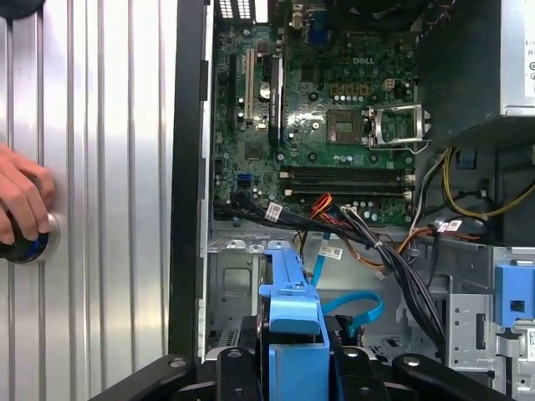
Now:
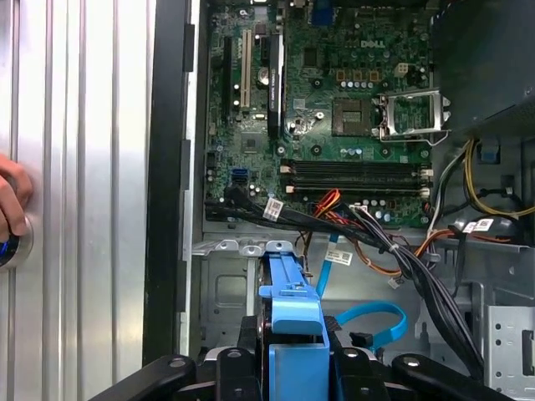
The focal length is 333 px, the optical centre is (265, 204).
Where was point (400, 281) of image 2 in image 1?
[386, 273]
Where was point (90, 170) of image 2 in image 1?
[109, 173]
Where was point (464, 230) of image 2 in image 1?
[438, 229]
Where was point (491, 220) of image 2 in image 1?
[460, 222]
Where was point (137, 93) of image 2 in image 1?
[151, 105]
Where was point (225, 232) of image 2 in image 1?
[231, 230]
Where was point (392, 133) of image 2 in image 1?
[380, 142]
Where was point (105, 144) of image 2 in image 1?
[123, 150]
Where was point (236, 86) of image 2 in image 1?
[240, 100]
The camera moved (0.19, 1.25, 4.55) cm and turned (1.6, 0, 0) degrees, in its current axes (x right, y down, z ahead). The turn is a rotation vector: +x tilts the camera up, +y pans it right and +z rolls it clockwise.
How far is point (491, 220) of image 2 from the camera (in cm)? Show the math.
In image 1: (460, 222)
Lens distortion: small
Without the rotation = (460, 222) rotated by (-1.6, 0, 0) degrees = (460, 231)
Disparity in x = 460 - 491 = -31 px
Pixels from centre = 460 - 265 = 195 px
Depth = (focal length × move right - pixels from centre × move ahead) / disparity = (333 × 0.19 - 195 × 4.55) / (-31) = (63.27 - 887.25) / (-31) = -823.98 / (-31) = 26.6 cm
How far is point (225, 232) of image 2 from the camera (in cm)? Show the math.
In image 1: (231, 230)
Lens distortion: small
Without the rotation = (231, 230) rotated by (-1.6, 0, 0) degrees = (231, 239)
Disparity in y = 239 - 232 = 7 px, too small to triangulate
Depth ≈ 37.0 cm
